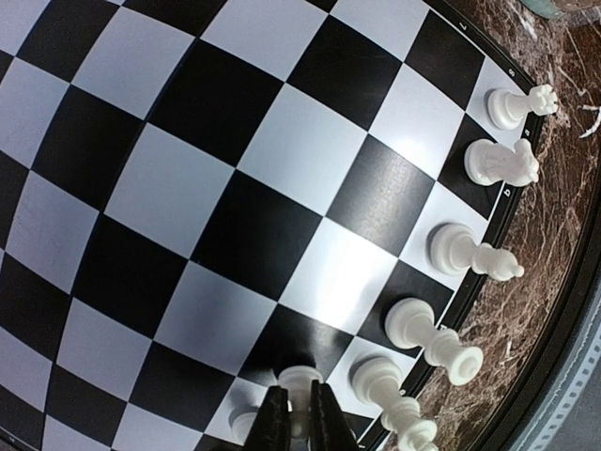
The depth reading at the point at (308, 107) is 9.7 cm.
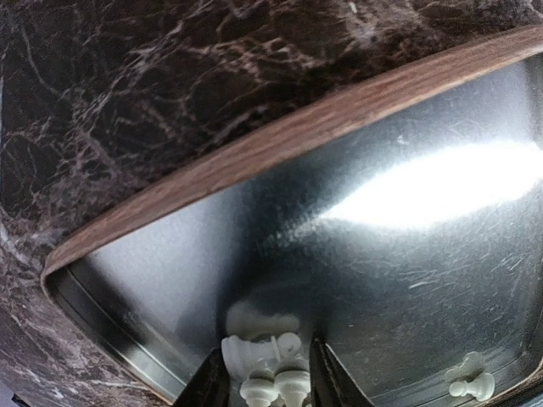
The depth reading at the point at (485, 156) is 5.9 cm.
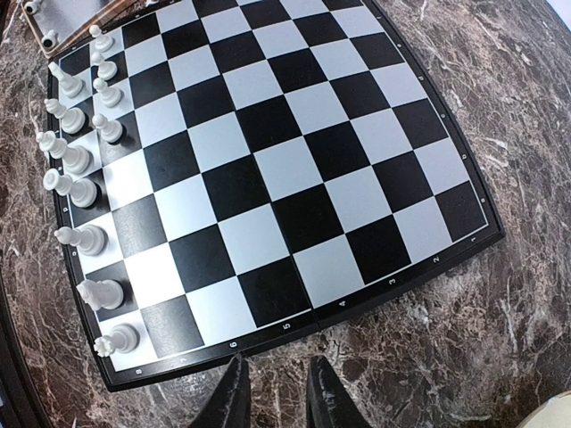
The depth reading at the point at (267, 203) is 17.2 cm.
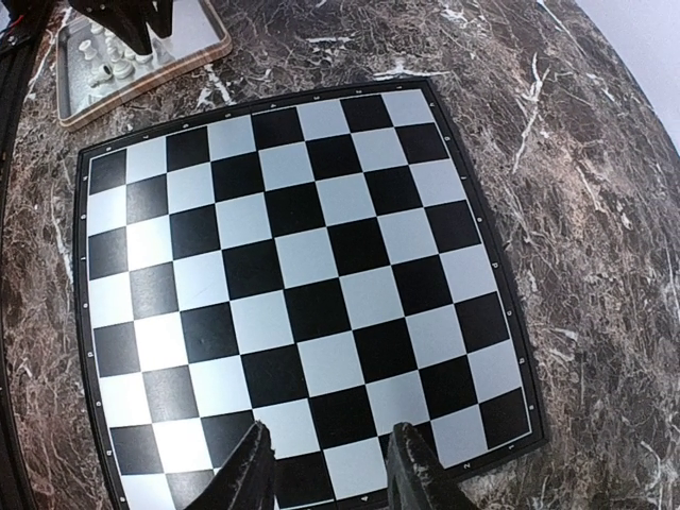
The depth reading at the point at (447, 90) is 27.5 cm.
